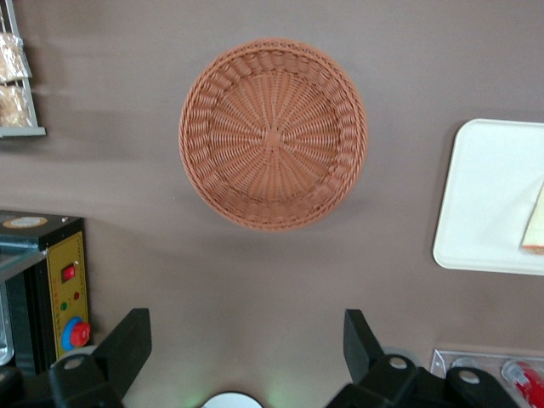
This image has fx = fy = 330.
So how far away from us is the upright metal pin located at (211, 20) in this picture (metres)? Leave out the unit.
no upright metal pin visible

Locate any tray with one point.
(484, 195)

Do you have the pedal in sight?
no

